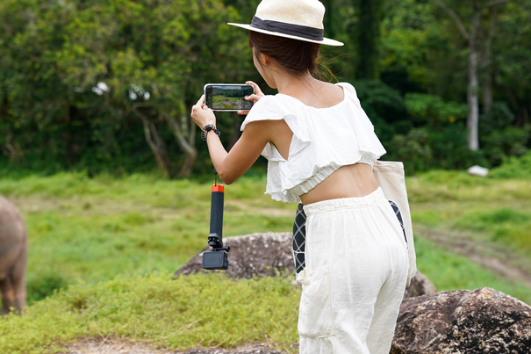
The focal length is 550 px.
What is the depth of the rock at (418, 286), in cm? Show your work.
Endpoints: (404, 291), (436, 291)
Physical size: about 22.6 cm
Apparent size = 436 - 404 = 32 px
Distance from the camera = focal length * physical size / apparent size = 550 * 22.6 / 32 = 388.4 cm
